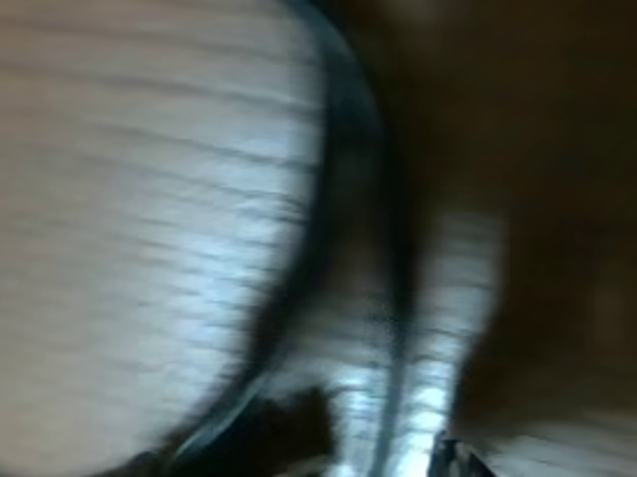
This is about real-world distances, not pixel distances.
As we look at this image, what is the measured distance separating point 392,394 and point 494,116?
0.039 m

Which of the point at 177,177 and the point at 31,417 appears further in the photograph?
the point at 31,417

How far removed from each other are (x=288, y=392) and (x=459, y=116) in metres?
0.044

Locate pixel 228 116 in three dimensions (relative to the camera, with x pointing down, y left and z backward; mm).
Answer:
(-15, 11, -91)

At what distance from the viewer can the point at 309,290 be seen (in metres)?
0.097

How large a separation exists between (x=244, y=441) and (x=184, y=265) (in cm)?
2.8

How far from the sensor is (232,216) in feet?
0.313

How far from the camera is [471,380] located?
0.096 metres

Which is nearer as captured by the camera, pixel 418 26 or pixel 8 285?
pixel 418 26

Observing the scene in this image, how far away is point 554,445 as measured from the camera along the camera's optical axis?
9.6 cm

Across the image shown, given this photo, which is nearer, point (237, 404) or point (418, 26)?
point (418, 26)

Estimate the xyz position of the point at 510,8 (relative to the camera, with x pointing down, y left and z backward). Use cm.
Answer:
(-2.4, -2.0, -7.9)

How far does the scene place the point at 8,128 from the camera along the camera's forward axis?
9.8 centimetres

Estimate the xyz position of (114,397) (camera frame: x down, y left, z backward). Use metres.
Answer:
(0.024, 0.031, -0.111)

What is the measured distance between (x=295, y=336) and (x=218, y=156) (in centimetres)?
2.6

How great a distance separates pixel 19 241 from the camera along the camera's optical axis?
0.344 feet

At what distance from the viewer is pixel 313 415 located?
104mm

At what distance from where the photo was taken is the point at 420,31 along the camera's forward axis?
8.2 centimetres

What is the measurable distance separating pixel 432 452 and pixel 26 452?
6.6cm

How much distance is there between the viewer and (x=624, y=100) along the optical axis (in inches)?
3.12

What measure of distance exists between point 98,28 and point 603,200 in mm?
62
